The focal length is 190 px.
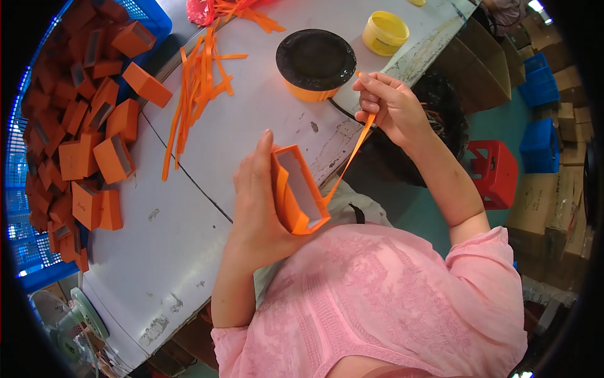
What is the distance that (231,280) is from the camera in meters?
0.21

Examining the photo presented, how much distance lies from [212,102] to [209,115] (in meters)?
0.02

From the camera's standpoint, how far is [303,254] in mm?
319

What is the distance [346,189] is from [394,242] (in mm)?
353

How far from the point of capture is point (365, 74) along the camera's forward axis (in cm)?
22.5

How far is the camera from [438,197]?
0.850 feet

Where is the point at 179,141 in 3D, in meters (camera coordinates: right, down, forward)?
(-0.229, -0.078, 0.299)

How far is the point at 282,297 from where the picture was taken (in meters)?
0.24

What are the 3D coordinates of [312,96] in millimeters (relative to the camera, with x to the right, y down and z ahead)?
(16, -149, 305)

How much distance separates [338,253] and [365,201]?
0.20 meters

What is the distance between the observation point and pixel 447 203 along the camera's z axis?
24.9 centimetres

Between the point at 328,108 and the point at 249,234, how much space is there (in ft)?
0.77

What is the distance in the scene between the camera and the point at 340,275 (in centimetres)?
22.9

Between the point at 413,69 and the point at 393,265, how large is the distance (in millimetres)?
388

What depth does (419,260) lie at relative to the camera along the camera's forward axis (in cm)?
20.5

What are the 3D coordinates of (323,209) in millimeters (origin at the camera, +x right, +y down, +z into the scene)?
(23, 30, 220)

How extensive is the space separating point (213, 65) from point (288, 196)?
0.31 metres

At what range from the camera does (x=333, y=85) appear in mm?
237
